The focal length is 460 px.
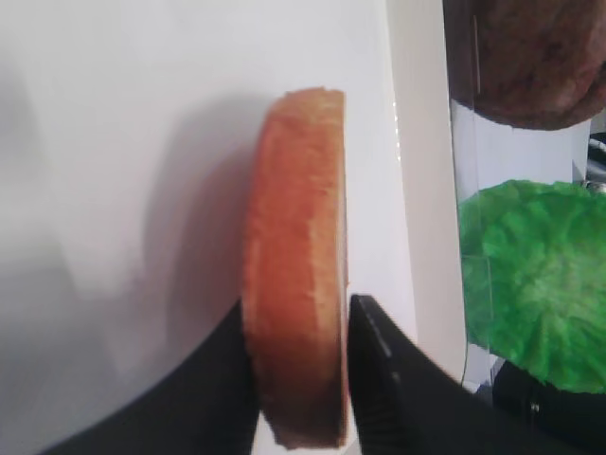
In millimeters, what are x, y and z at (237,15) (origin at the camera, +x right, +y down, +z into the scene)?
(-21, -61, 148)

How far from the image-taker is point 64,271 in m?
0.110

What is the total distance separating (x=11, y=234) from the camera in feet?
0.332

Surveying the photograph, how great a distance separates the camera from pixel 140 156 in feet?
0.407

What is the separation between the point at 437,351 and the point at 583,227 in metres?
0.101

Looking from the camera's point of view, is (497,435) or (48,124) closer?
(497,435)

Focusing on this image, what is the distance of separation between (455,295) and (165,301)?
0.537 feet

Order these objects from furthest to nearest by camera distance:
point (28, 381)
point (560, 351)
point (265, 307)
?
1. point (560, 351)
2. point (28, 381)
3. point (265, 307)

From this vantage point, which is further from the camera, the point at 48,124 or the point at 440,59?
the point at 440,59

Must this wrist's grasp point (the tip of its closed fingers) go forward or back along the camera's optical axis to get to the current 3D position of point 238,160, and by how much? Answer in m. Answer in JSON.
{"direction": "forward", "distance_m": 0.029}

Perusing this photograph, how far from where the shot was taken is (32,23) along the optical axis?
0.103 metres

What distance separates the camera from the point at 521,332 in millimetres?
277

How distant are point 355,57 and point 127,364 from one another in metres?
0.148

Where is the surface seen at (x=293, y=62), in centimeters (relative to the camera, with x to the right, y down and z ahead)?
(-0.4, -5.2, 16.9)

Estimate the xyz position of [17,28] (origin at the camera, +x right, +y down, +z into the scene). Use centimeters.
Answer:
(-6.2, -3.8, 10.1)

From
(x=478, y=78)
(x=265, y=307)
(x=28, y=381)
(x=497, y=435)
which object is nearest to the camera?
(x=497, y=435)

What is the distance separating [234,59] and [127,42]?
0.037 meters

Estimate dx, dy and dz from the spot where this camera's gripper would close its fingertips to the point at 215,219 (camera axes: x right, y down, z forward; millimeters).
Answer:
(-29, -24, 23)

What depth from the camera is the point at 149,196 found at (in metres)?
0.127

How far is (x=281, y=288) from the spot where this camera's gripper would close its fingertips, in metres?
0.041

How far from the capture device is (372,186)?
0.215m

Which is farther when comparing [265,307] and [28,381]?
[28,381]

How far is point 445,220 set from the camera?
23.5cm

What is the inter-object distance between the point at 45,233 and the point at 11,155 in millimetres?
18

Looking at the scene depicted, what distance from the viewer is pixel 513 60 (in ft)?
0.721

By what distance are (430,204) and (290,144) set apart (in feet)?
0.520

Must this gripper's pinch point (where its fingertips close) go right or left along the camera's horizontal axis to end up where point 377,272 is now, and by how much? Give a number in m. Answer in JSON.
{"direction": "right", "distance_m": 0.034}
